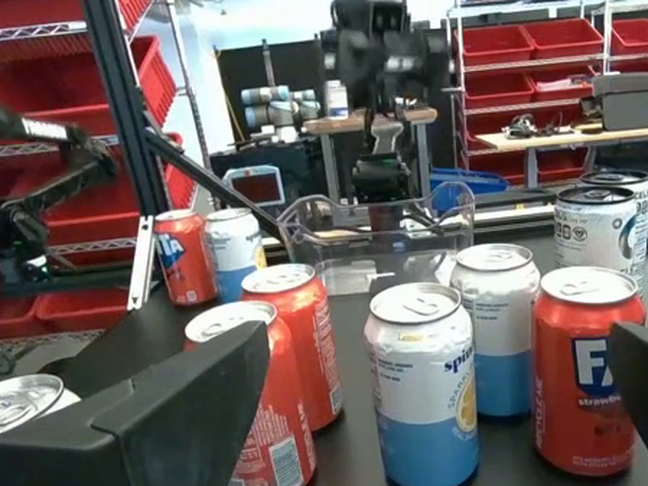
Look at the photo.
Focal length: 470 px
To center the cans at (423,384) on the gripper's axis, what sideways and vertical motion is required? Move the gripper 0.006 m right and 0.104 m down.
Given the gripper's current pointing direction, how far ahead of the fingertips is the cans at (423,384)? Estimated 0.124 m.
